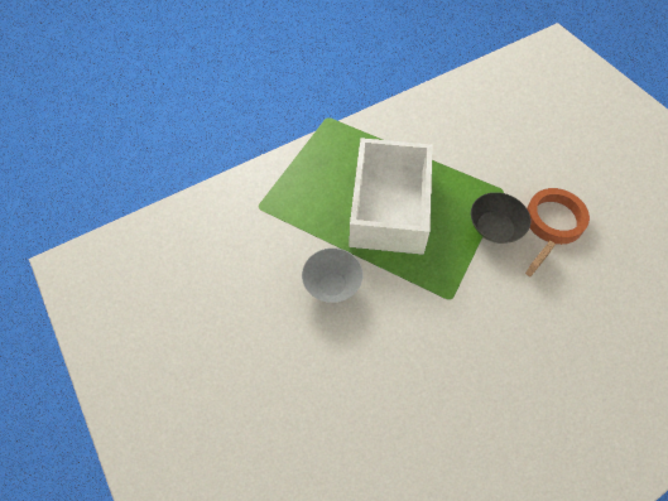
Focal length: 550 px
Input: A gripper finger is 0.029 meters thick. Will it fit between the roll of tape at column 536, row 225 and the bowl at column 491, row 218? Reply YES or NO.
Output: NO.
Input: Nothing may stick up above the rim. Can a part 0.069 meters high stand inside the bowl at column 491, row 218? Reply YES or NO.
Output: NO.
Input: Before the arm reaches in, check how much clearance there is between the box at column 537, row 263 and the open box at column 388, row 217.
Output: Roughly 0.169 meters.
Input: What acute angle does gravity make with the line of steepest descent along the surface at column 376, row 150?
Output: Roughly 0 deg.
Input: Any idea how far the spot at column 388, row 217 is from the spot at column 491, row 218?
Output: Roughly 0.181 meters.
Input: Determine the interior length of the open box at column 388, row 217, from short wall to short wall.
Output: Roughly 0.163 meters.
